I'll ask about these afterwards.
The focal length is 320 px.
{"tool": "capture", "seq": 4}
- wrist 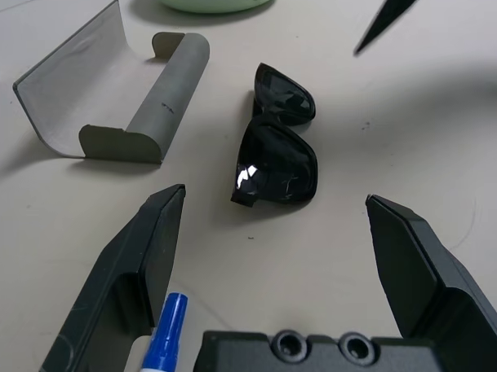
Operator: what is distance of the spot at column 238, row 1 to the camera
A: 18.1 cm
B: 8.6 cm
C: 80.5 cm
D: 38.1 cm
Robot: D: 38.1 cm
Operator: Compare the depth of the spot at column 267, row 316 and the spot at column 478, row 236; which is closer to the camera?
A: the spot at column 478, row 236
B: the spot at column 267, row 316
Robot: B: the spot at column 267, row 316
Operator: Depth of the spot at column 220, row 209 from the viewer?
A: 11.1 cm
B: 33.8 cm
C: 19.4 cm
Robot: C: 19.4 cm
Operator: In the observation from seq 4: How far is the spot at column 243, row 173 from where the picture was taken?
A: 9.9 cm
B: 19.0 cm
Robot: B: 19.0 cm
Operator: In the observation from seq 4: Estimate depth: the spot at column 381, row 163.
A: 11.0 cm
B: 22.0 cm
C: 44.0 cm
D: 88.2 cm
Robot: B: 22.0 cm
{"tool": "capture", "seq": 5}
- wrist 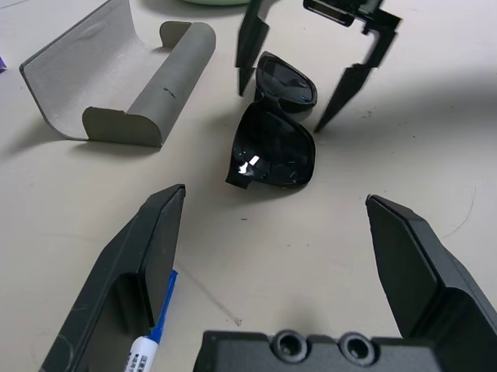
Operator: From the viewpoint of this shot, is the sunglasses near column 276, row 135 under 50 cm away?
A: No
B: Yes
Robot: B: Yes
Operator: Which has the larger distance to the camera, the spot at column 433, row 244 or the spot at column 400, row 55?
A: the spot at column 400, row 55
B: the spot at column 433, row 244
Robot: A: the spot at column 400, row 55
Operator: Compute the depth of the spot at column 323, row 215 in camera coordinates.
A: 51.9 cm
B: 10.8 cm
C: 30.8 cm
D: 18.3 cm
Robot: D: 18.3 cm
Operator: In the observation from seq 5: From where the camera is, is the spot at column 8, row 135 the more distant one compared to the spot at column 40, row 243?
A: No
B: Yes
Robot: B: Yes
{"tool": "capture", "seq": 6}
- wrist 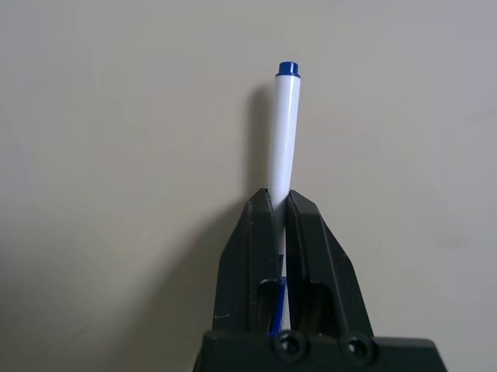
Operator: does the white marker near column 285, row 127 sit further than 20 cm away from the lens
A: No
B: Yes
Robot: A: No
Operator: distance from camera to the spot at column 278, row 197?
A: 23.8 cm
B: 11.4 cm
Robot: B: 11.4 cm
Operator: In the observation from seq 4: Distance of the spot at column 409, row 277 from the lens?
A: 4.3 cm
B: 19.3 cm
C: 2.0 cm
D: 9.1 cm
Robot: D: 9.1 cm
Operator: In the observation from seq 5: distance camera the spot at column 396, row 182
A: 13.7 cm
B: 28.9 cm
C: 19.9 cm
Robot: C: 19.9 cm
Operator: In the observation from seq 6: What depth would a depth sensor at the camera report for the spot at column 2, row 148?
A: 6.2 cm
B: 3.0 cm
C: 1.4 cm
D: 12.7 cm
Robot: D: 12.7 cm
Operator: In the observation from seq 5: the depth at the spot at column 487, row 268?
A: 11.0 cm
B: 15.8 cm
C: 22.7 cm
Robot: B: 15.8 cm
